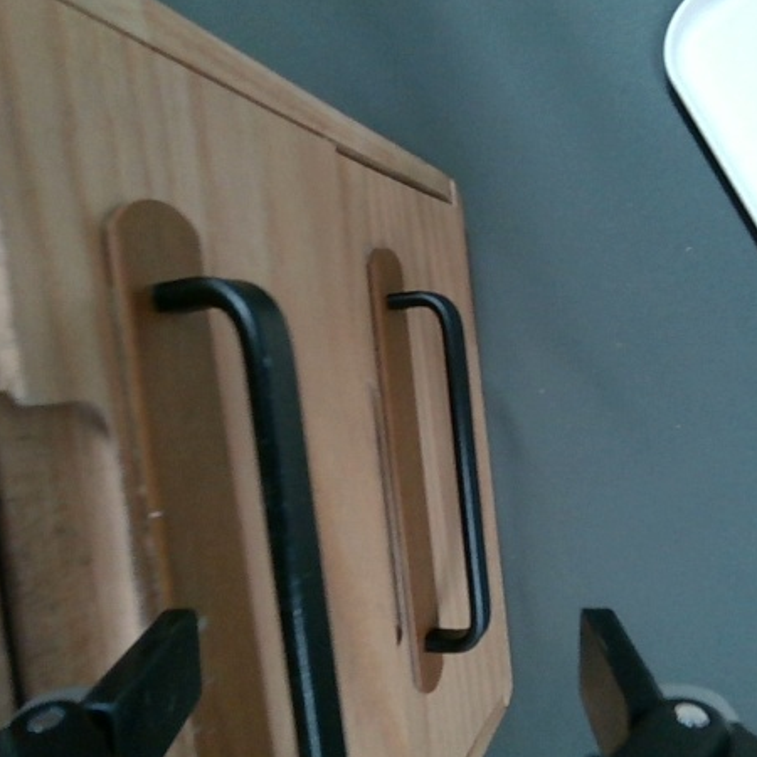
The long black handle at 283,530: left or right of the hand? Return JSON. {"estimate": "left"}
